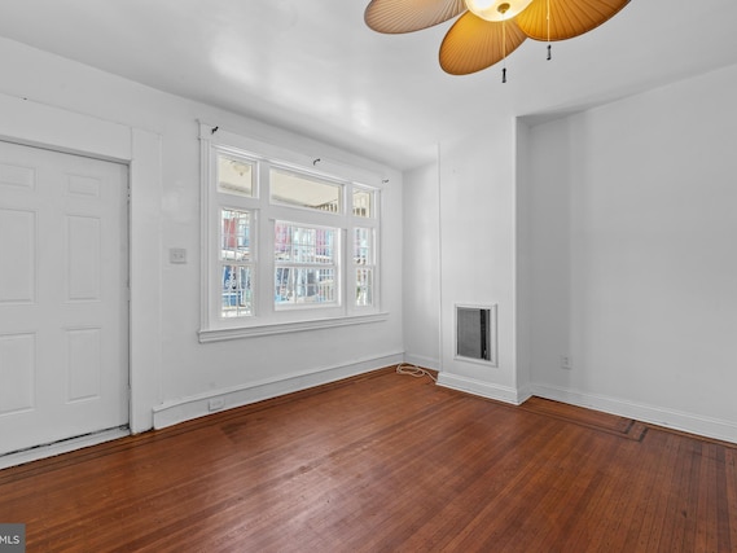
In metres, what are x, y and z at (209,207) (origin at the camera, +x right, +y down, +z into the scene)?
(-1.42, -0.61, 3.18)

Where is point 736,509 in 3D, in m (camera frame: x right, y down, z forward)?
(1.95, 1.24, 2.05)

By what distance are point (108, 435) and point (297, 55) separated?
10.1 feet

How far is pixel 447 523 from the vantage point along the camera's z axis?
1853 millimetres

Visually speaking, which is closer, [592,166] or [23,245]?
[23,245]

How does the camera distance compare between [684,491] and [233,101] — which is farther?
[233,101]

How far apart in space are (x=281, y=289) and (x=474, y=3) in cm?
309

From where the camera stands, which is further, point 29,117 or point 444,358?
point 444,358

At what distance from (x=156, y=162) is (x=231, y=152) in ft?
2.36

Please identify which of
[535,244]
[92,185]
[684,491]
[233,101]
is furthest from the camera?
[535,244]

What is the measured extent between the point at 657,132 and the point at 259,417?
415cm

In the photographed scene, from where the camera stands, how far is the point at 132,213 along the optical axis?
272cm

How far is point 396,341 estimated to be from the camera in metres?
5.12

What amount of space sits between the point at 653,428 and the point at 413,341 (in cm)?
264

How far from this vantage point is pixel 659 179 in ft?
10.5

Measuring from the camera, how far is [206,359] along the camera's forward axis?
316cm

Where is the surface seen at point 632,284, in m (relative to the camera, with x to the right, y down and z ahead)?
(2.29, 0.07, 3.31)

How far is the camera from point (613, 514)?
1.97 meters

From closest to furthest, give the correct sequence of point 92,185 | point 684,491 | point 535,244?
point 684,491 < point 92,185 < point 535,244

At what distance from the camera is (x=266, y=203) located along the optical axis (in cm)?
363

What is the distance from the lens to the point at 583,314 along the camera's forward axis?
11.7 ft

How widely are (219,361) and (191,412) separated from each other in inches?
18.3

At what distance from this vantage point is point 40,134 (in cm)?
233
